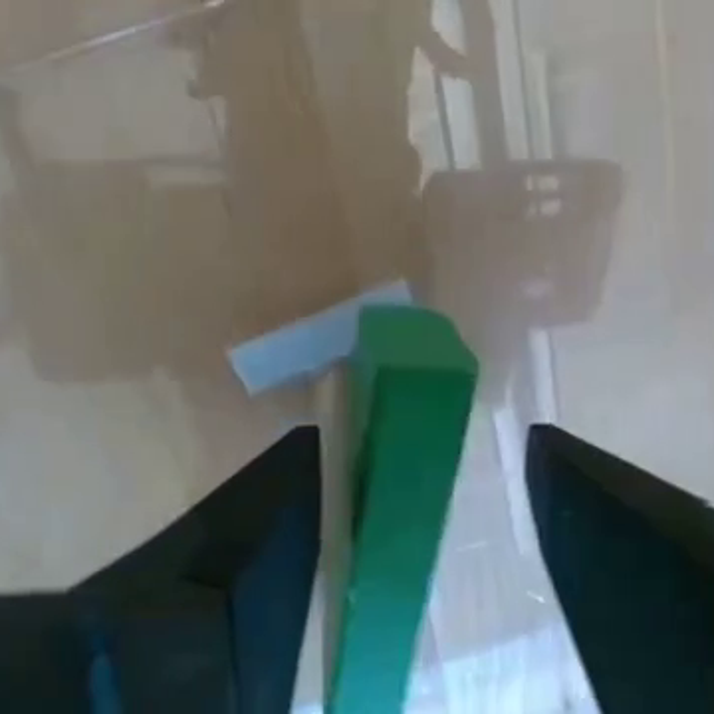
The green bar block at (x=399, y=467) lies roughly 1.1 in from the fingertips.
